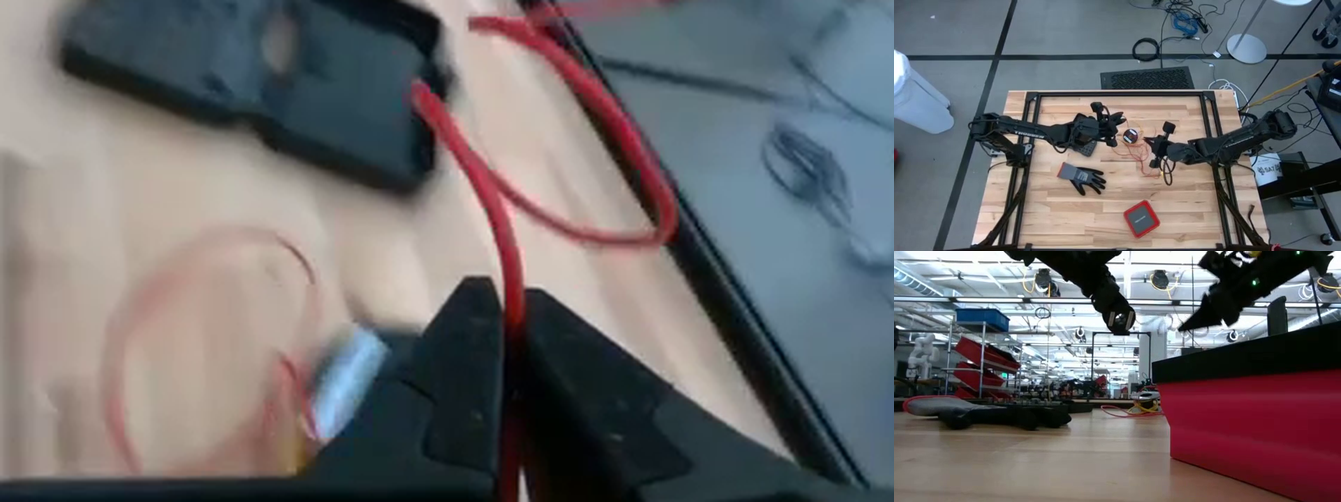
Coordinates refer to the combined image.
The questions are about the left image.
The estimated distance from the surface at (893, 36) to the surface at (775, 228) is 263 cm.
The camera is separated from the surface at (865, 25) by 403 cm.
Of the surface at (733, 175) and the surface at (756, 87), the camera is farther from the surface at (756, 87).
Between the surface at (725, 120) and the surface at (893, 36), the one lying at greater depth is the surface at (893, 36).
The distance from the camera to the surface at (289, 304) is 32 cm.
